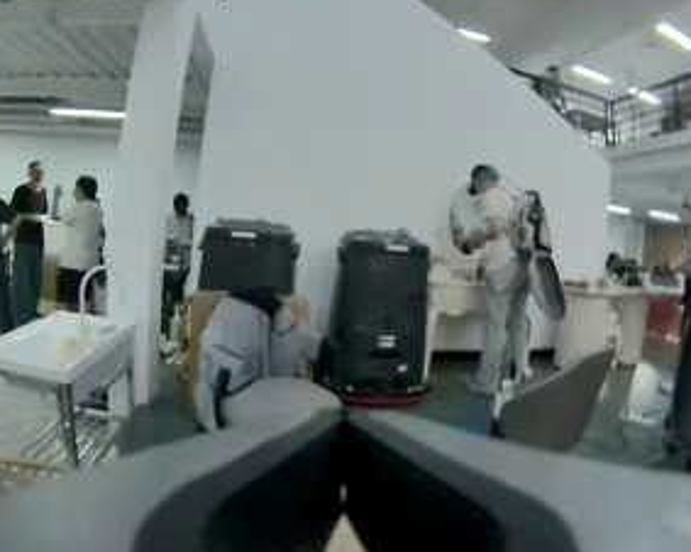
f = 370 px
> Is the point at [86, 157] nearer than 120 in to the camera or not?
Nope
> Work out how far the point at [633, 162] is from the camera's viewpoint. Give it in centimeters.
478.7 cm
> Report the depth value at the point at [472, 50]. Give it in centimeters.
300.8 cm
